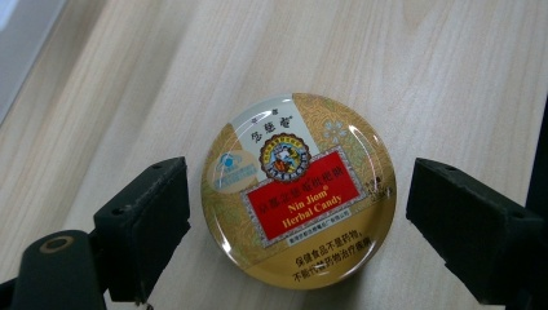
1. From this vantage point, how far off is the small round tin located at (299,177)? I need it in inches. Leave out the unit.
4.0
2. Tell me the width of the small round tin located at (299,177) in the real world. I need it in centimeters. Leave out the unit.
6.9
